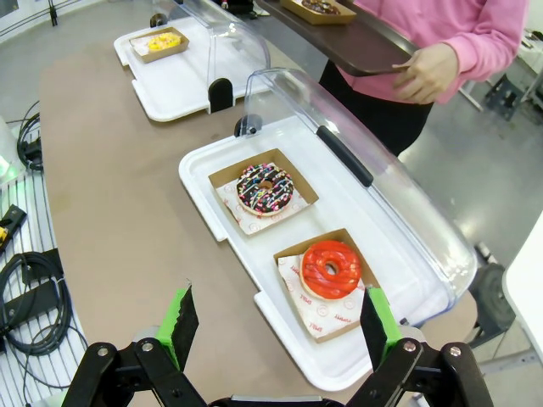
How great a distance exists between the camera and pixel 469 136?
223.7 centimetres

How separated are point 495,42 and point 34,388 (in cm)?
114.4

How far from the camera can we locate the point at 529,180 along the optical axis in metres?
2.11

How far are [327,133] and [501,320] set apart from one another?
48.14 inches

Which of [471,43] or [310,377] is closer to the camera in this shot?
[310,377]

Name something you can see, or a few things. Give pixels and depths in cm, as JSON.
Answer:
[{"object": "red donut", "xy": [330, 270], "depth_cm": 44.7}]

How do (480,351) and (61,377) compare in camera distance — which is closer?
(61,377)

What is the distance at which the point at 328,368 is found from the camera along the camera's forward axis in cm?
38.5

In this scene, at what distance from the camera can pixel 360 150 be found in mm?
361

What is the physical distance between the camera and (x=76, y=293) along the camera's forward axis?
401mm

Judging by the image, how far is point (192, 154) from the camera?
528mm

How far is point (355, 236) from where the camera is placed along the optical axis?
1.672ft

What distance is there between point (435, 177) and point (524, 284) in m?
1.55

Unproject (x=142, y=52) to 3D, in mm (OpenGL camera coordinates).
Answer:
(-360, 439, -726)

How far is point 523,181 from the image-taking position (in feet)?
6.82

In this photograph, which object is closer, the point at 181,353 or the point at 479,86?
the point at 181,353

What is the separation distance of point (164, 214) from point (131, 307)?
163 millimetres

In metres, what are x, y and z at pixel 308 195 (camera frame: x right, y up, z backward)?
(0.061, 0.025, -0.512)
